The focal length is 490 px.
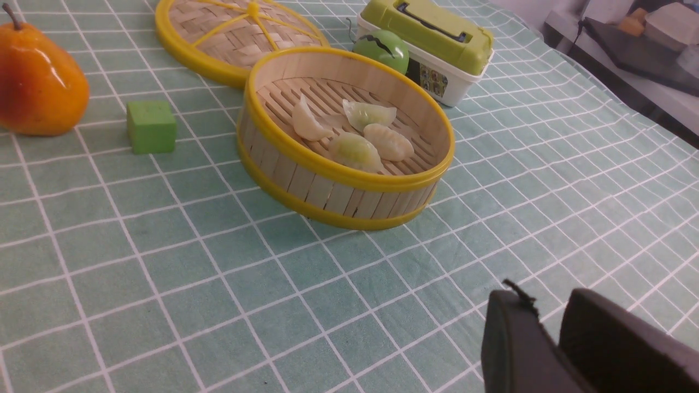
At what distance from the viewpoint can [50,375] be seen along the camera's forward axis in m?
0.297

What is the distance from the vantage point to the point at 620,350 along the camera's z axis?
9.5 cm

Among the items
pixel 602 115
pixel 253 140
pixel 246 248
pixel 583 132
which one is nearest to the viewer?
pixel 246 248

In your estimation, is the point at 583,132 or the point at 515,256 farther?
the point at 583,132

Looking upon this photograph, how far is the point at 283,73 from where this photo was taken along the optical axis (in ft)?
1.816

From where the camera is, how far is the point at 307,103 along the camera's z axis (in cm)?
54.5

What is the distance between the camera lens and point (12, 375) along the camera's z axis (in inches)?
11.43

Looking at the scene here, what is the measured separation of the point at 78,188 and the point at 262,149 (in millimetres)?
151

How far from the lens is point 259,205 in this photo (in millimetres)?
451

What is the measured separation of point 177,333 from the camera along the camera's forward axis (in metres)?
0.342

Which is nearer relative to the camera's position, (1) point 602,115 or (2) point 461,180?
(2) point 461,180

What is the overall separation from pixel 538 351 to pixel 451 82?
2.054ft

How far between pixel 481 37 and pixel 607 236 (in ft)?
1.042

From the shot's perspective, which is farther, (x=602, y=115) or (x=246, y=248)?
(x=602, y=115)

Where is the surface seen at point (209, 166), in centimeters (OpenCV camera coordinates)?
(-13.5, -3.5, 46.5)

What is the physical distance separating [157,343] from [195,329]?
27 mm

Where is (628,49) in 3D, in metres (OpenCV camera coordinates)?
(0.575, -0.321, 1.033)

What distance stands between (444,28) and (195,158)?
0.400m

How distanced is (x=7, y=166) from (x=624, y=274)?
610mm

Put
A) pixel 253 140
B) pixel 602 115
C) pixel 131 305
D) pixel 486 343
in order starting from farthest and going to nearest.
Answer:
pixel 602 115 → pixel 253 140 → pixel 131 305 → pixel 486 343

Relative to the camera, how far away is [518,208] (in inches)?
22.84

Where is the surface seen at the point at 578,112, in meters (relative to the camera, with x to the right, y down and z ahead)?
(0.379, -0.153, 0.835)

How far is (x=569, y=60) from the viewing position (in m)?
1.010
